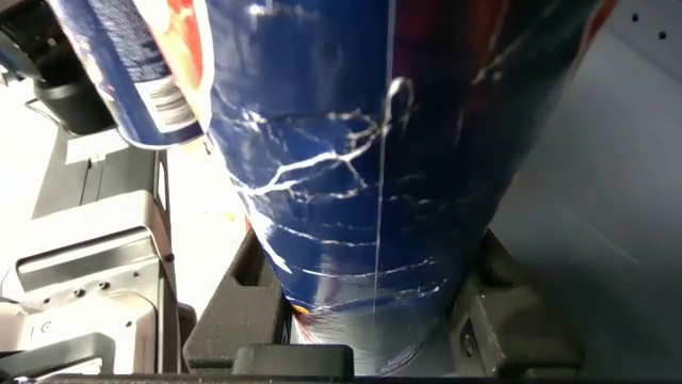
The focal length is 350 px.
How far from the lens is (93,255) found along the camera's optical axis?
14.58 inches

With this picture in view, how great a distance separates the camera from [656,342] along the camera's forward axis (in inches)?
6.45

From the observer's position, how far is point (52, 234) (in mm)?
373

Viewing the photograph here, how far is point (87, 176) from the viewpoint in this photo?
0.416 metres

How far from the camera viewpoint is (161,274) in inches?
14.83

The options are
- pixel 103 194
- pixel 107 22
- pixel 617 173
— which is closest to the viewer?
pixel 107 22

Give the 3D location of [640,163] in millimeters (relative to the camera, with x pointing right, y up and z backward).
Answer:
(185, 15, -214)

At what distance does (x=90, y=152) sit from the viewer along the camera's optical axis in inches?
17.19

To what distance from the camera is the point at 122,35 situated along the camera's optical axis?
0.169 meters

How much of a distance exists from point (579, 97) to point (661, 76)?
2.00 inches

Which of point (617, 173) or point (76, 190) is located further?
point (76, 190)

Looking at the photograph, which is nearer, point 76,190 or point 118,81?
point 118,81

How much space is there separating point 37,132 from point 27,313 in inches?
10.39

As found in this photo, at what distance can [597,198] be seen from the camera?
0.207 m

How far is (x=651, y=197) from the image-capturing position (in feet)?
0.662

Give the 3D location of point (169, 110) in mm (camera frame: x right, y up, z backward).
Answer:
(-98, 45, -205)

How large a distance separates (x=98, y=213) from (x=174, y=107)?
0.256 metres

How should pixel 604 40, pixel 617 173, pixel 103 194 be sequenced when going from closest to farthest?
pixel 617 173
pixel 604 40
pixel 103 194

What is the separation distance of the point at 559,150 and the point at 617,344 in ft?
0.389

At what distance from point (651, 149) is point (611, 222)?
62 millimetres

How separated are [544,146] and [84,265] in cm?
43.9

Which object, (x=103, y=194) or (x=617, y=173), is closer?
(x=617, y=173)

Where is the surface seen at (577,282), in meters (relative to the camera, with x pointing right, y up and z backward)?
(0.125, -0.049, -0.184)
